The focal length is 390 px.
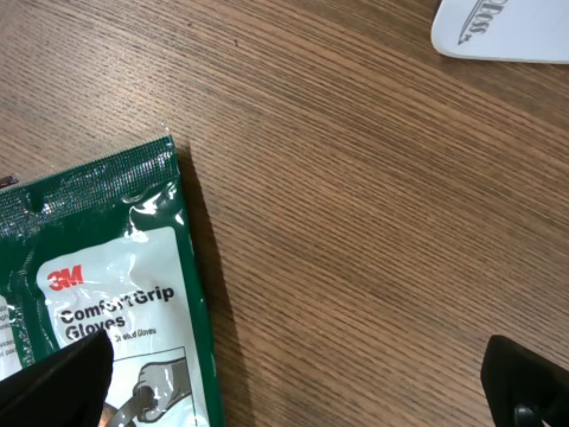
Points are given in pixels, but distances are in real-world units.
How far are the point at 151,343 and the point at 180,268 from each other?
0.099 feet

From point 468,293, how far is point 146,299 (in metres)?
0.133

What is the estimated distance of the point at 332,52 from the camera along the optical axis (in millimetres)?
171

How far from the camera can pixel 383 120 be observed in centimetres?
16.8

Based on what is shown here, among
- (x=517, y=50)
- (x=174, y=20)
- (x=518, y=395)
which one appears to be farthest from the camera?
(x=174, y=20)

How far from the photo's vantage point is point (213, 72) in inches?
6.93

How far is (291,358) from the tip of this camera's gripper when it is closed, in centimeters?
7.7

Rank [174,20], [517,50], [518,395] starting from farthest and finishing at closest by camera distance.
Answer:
[174,20]
[517,50]
[518,395]

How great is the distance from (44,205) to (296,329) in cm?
12.0

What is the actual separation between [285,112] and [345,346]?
10.6 centimetres

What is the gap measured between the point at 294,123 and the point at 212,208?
5.2 cm

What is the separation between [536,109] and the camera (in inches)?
6.37

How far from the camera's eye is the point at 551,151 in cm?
16.0

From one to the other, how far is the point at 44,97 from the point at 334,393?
18.9cm

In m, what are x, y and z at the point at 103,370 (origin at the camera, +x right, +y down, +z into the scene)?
(-0.043, 0.038, 0.093)

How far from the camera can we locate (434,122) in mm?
166

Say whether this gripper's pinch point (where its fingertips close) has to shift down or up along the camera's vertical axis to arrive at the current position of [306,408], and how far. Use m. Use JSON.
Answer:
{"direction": "down", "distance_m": 0.049}

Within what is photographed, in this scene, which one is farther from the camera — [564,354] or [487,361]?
[564,354]

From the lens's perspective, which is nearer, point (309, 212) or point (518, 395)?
point (518, 395)

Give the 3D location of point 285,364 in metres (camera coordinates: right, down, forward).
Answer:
(0.000, 0.065, 0.166)

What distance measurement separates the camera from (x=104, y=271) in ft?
0.511

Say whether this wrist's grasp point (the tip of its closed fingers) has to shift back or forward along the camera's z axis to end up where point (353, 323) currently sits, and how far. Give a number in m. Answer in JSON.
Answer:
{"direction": "forward", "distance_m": 0.070}

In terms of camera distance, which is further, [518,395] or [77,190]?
[77,190]

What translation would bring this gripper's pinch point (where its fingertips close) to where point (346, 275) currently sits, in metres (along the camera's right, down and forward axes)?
(0.024, -0.008, 0.071)

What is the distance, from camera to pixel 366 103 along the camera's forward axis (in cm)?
16.9

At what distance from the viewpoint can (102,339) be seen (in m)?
0.093

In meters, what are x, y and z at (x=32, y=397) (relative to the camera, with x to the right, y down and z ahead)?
(-0.045, 0.033, 0.069)
